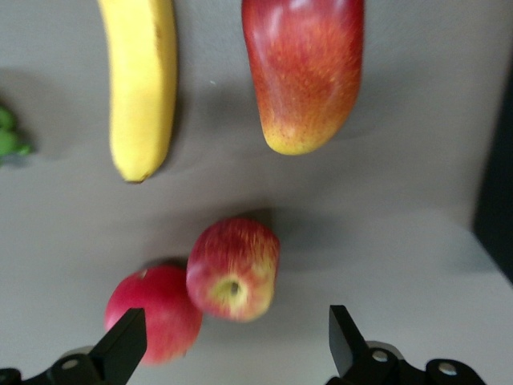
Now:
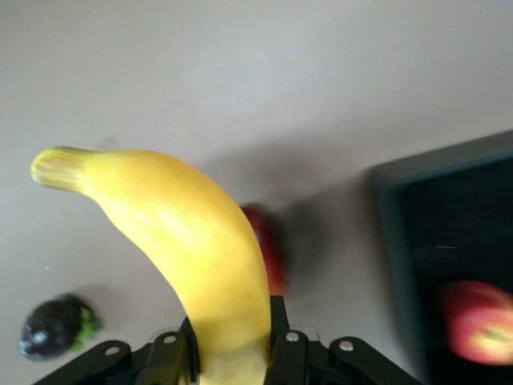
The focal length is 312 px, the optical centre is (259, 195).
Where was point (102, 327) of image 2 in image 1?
[36, 150]
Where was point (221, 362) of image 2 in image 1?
moved
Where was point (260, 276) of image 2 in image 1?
moved
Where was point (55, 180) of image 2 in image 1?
out of view
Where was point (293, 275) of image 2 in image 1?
[357, 97]
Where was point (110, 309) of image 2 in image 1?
[50, 118]
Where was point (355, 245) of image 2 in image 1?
[472, 56]
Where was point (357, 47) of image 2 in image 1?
out of view
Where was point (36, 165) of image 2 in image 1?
out of view
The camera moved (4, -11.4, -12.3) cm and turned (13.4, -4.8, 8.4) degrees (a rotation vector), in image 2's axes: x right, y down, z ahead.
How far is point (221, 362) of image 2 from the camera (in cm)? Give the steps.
Same point in image 1: it moved, so can't triangulate
Estimated depth ≈ 12.7 cm
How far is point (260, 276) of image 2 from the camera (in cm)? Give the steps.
Same point in image 1: it moved, so can't triangulate
Estimated depth ≈ 13.1 cm
